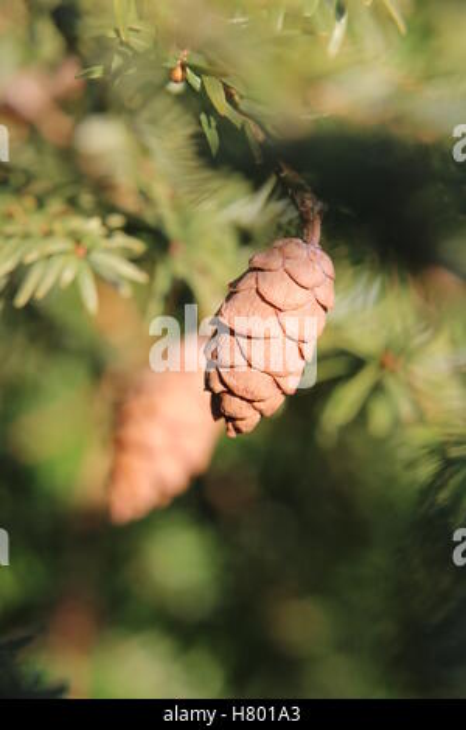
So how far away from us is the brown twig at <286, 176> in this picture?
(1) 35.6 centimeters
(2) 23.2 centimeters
(2) 23.2 centimeters
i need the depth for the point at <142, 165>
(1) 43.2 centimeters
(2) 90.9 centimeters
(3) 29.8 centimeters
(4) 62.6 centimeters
(3) 29.8 centimeters
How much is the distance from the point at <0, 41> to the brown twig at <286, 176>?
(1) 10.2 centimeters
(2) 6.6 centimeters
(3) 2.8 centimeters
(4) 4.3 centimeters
(1) 10.2 centimeters
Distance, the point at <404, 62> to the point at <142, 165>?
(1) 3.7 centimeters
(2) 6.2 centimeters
(2) 6.2 centimeters
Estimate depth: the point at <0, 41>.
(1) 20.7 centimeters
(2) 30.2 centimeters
(2) 30.2 centimeters
